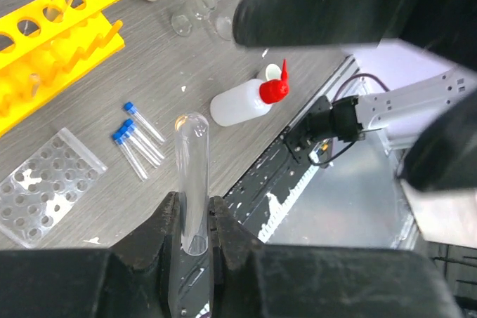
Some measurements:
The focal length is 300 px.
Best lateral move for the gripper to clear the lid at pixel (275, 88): left.
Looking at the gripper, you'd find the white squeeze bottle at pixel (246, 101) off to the right in this shot.
